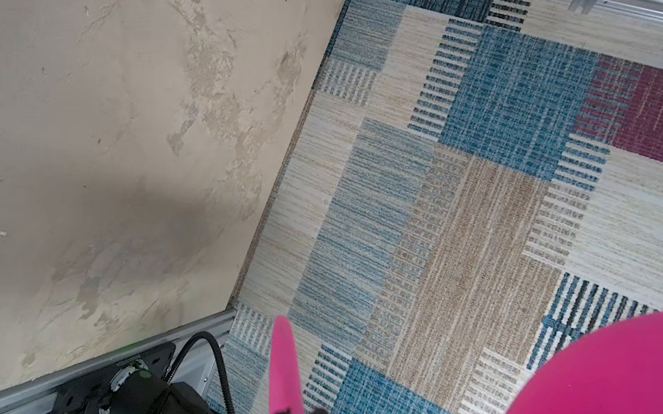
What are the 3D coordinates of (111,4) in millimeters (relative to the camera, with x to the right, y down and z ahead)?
(-175, -150, 302)

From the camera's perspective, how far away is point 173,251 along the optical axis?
0.510 m

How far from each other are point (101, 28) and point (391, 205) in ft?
1.812

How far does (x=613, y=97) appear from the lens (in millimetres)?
686

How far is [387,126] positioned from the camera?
2.521ft

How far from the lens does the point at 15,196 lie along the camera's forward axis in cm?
28.4

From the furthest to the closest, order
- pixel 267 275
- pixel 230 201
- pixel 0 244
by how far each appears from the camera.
1. pixel 267 275
2. pixel 230 201
3. pixel 0 244

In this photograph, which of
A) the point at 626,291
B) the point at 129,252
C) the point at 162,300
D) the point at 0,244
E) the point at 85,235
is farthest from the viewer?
the point at 626,291

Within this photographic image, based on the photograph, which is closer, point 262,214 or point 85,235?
point 85,235

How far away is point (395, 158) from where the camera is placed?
0.761 m

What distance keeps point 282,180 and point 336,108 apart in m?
0.173

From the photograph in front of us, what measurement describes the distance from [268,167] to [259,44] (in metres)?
0.218

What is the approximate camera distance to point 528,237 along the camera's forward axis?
696 mm

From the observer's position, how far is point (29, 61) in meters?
0.260

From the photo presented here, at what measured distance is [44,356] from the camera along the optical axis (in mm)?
370

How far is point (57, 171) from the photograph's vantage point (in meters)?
0.310

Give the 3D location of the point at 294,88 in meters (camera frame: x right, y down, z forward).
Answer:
(-0.066, -0.188, 0.673)

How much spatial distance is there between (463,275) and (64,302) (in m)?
0.595

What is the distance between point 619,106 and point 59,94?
0.781 m

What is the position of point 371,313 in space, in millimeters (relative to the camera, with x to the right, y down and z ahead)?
(69, 184, 745)

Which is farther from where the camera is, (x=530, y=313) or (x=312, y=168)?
(x=312, y=168)

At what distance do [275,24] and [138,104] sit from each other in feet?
0.820

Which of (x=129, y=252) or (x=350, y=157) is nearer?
(x=129, y=252)
